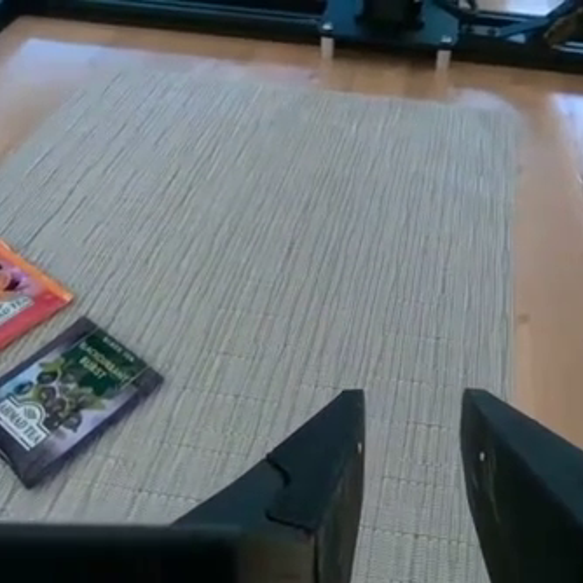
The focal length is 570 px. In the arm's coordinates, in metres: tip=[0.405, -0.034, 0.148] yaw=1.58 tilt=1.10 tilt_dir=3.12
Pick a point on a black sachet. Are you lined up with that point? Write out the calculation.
Black sachet: at (60, 400)
Going straight down, the gripper lands: below the picture
Gap right in the picture ≈ -0.156 m
Gap up in the picture ≈ 0.104 m
Picture right, in the arm's axes = (cos(yaw), sin(yaw)) = (cos(1.58), sin(1.58)) = (-0.009, 1.000)
Picture up, in the arm's axes = (-sin(yaw), cos(yaw)) = (-1.000, -0.009)
Move = gap right × picture right + gap up × picture up = -0.156 × (-0.009, 1.000) + 0.104 × (-1.000, -0.009) = (-0.103, -0.157) m
Goal = tip + move = (0.405, -0.034) + (-0.103, -0.157) = (0.302, -0.191) m
Distance to move = √((-0.103)² + (-0.157)²) = 0.188 m
Lined up (within 0.02 m)? 0.188 ≥ 0.02, so no
